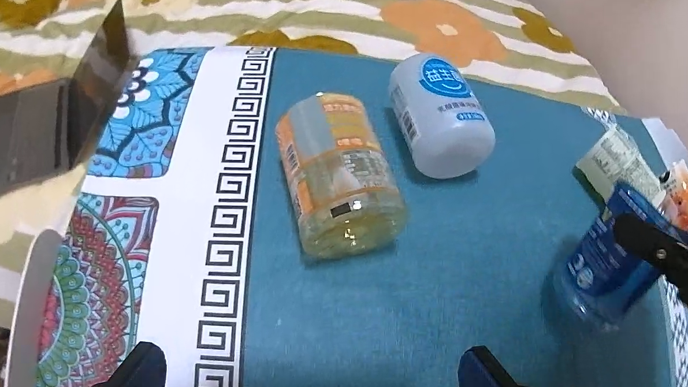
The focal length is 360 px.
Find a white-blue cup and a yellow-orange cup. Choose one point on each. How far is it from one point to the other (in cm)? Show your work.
White-blue cup: at (441, 115), depth: about 19.9 cm
Yellow-orange cup: at (346, 175), depth: about 17.1 cm
Offset in the image plane: about 7.8 cm
Depth offset = 19.9 - 17.1 = 2.8 cm
Total distance = sqrt(offset in the image plane^2 + depth offset^2) = sqrt(7.8^2 + 2.8^2) = 8.3 cm
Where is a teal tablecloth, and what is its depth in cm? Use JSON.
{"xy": [375, 326], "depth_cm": 20.1}
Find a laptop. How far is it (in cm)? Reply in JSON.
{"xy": [51, 118], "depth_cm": 48.2}
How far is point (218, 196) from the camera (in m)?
0.225
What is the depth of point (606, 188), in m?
0.235
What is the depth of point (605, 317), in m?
0.164
